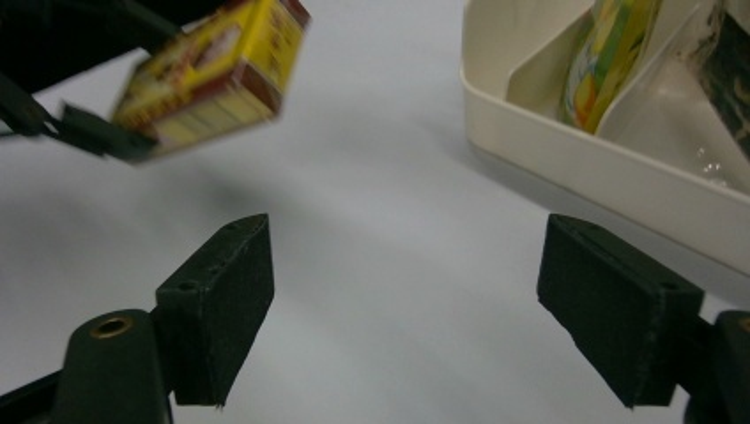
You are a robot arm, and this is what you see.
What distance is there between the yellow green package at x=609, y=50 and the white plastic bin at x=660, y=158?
About 96 millimeters, straight-line.
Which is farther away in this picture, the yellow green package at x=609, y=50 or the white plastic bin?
I think the white plastic bin.
